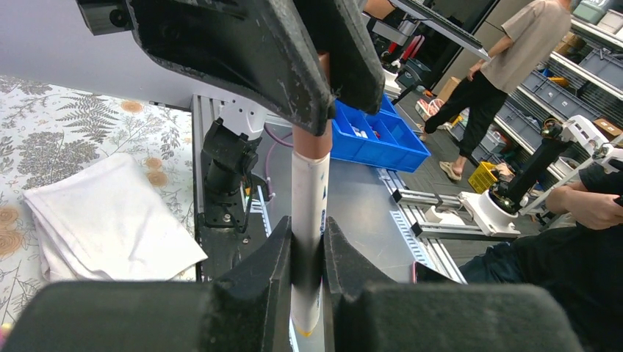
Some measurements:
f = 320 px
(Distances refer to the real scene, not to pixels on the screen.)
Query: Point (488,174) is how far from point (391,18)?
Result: 275.1cm
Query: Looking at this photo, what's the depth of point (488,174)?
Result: 313.0cm
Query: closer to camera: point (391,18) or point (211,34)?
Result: point (211,34)
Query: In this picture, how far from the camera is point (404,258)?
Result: 69.6cm
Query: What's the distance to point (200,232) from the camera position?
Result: 52.1cm
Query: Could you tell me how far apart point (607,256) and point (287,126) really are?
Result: 84.1cm
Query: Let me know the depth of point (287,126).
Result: 88.4cm
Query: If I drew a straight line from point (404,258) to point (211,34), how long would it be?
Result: 67.7cm
